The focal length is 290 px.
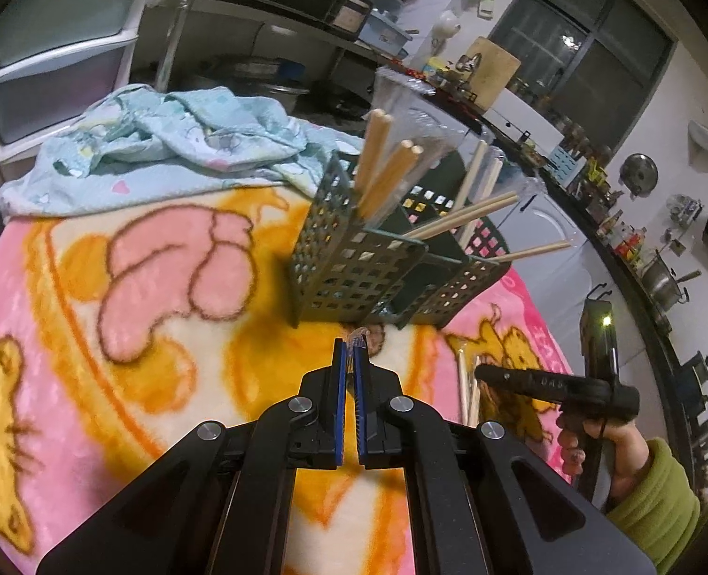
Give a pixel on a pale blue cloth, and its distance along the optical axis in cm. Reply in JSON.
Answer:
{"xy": [172, 141], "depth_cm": 25.2}

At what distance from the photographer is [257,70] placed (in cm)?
65.0

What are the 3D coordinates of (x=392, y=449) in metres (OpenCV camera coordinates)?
(0.010, 0.043, 0.067)

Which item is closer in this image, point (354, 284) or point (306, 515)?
point (306, 515)

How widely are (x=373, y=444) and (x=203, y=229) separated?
0.823ft

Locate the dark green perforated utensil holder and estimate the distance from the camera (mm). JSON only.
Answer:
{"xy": [374, 273], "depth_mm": 210}

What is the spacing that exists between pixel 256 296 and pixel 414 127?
0.18 m

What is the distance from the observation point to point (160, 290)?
190mm

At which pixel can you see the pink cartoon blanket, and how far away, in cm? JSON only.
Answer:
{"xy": [111, 310], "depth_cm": 15.7}

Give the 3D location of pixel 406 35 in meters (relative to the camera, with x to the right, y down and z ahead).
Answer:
(0.255, -1.151, 0.939)

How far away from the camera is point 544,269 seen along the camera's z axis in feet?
4.30

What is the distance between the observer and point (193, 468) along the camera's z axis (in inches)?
2.00

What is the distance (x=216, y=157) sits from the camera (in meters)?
0.29

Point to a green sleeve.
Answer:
(651,498)

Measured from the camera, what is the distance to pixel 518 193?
16.0 centimetres

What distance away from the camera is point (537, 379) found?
20.5cm

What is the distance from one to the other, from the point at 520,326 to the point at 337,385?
432mm

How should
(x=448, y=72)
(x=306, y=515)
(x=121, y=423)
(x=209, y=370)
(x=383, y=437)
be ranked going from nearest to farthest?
(x=383, y=437) → (x=121, y=423) → (x=306, y=515) → (x=209, y=370) → (x=448, y=72)

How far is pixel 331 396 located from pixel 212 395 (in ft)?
0.41

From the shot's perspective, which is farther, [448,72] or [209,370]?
[448,72]

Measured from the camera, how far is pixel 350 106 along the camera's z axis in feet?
3.71
